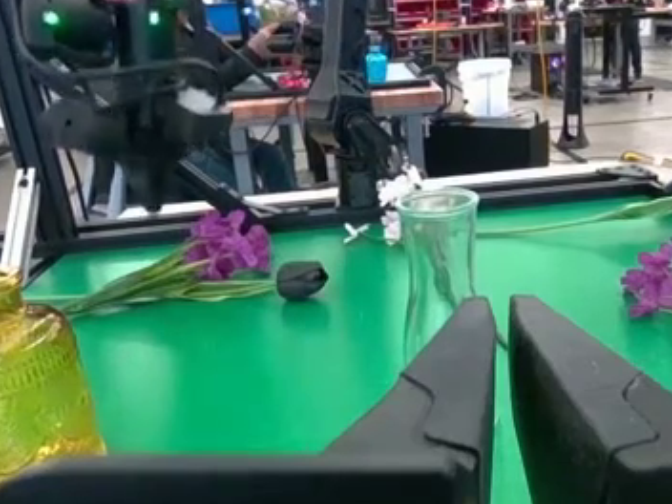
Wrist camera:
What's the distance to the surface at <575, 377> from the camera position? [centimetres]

Close to 7.1 centimetres.

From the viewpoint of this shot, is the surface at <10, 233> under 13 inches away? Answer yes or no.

No

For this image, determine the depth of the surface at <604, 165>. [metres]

Roughly 0.832 metres from the viewpoint.

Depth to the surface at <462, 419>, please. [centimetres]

I'd say 6.4 centimetres.

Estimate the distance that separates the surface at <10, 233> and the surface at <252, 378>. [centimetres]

They're about 38.5 centimetres apart.

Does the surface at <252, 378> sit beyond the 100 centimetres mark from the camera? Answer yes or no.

No

